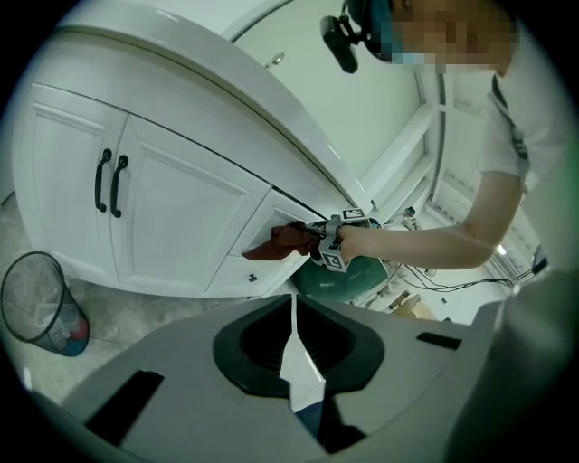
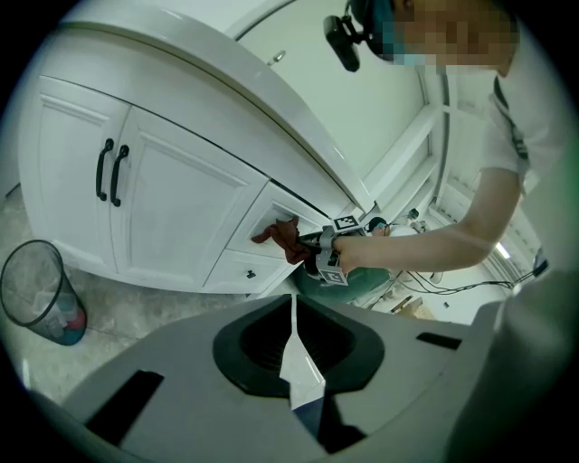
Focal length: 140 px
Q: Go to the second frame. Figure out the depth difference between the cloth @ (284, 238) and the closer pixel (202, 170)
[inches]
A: 5.9 inches
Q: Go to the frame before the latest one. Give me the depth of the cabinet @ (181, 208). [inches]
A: 8.7 inches
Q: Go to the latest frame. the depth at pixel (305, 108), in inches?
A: 6.9 inches
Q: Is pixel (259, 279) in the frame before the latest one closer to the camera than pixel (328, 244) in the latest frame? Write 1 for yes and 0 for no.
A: 0
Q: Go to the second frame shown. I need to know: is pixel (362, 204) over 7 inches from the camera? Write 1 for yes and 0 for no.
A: 1
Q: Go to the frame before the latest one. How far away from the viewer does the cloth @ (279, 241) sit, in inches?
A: 15.2 inches
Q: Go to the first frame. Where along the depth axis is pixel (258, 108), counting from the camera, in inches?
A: 6.3 inches
